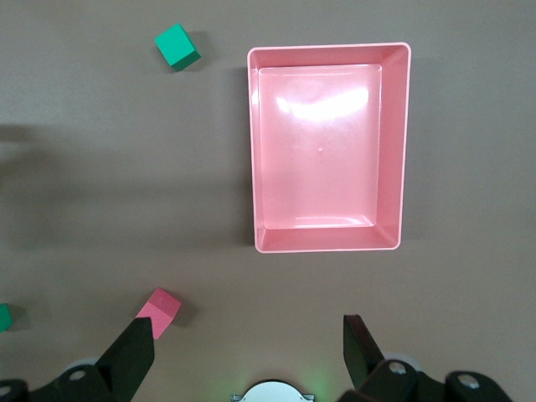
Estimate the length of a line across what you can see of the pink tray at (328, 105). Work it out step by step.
Real size: about 32.3 cm
Edges: (328, 46), (334, 250)
Size in pixels = sqrt((334 - 328)^2 + (250 - 46)^2) = 204 px
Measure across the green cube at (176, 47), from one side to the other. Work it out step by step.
Real size: about 5.0 cm
Edges: (164, 56), (190, 39)
Size in pixels = sqrt((190 - 164)^2 + (56 - 39)^2) = 31 px
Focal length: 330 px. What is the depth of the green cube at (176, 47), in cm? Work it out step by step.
Distance from the camera = focal length * real size / size in pixels = 330 * 5.0 / 31 = 53.2 cm
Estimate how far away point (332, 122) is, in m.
0.59
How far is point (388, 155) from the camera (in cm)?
56.2
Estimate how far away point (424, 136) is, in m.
0.59
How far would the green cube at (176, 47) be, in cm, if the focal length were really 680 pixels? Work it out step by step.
Distance from the camera = focal length * real size / size in pixels = 680 * 5.0 / 31 = 109.7 cm
